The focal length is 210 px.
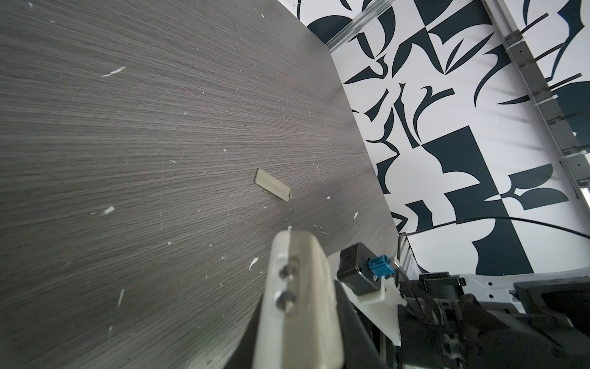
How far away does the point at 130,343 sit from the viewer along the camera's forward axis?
0.452ft

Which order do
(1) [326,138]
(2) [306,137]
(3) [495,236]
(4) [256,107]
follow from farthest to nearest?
(3) [495,236] > (1) [326,138] > (2) [306,137] > (4) [256,107]

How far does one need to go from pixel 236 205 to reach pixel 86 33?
0.192 m

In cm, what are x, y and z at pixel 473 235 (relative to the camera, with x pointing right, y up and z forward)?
(53.0, -17.1, 63.9)

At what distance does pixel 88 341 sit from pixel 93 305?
0.70 inches

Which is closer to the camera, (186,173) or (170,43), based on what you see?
(186,173)

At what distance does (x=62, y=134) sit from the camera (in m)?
0.144

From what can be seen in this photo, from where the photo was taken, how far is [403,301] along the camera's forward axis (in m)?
0.222

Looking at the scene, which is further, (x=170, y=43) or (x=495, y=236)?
(x=495, y=236)

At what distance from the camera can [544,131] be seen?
0.538m

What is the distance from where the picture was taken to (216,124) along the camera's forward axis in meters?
0.252

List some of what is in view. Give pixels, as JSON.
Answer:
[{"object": "remote", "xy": [296, 303]}]

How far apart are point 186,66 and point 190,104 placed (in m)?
0.050

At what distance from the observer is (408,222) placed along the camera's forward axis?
0.738 meters

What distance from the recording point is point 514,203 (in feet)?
1.909

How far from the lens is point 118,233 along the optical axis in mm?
151

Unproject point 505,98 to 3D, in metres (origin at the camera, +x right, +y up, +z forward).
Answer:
(0.566, 0.203, 0.573)

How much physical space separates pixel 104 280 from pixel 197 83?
8.05 inches
